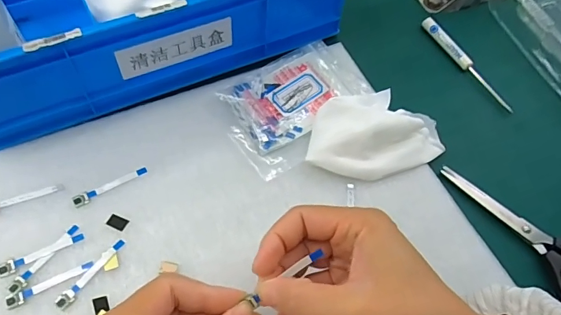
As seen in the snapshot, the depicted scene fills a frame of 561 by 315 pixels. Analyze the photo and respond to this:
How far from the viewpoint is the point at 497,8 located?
475mm

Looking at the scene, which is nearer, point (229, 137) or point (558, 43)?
point (229, 137)

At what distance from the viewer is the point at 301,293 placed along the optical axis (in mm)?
215

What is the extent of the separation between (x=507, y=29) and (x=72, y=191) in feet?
1.519

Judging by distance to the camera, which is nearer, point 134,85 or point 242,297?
point 242,297

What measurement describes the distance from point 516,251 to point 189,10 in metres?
0.319

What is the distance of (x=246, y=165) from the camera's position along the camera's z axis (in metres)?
0.342

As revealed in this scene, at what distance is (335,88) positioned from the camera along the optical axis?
38.3 cm

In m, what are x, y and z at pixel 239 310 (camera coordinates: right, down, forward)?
(-0.023, 0.085, 0.224)

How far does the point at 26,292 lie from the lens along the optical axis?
0.274 meters

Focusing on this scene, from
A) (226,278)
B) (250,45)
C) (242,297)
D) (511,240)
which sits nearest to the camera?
(242,297)

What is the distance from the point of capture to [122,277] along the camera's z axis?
0.289 metres

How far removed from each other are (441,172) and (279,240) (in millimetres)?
194

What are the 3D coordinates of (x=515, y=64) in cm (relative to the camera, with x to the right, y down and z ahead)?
(24.3, -9.6, 44.8)

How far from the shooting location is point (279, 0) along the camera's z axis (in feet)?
1.188

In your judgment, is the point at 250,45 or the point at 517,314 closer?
the point at 517,314

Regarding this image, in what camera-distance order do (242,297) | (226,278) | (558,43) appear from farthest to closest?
1. (558,43)
2. (226,278)
3. (242,297)

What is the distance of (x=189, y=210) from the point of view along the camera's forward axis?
0.319 m

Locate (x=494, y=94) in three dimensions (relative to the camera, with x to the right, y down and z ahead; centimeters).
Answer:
(20.8, -6.1, 41.7)

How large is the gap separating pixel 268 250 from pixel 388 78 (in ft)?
0.936

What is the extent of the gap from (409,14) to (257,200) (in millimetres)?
283

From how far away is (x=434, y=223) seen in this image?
0.338 meters

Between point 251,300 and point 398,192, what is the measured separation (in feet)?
0.555
